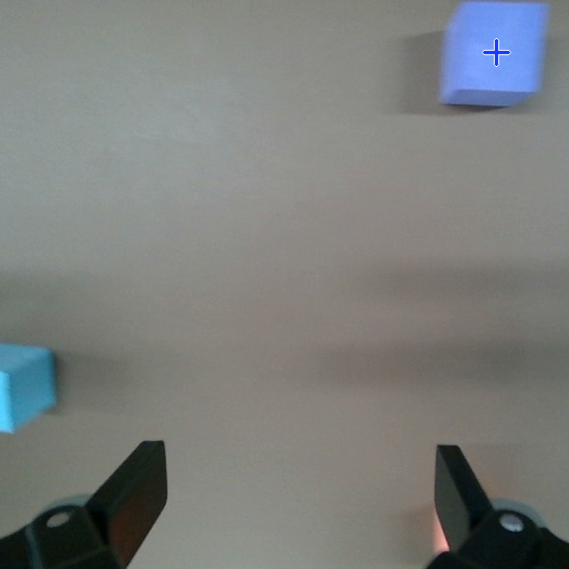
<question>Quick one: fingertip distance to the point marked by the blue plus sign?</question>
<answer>around 310 mm</answer>
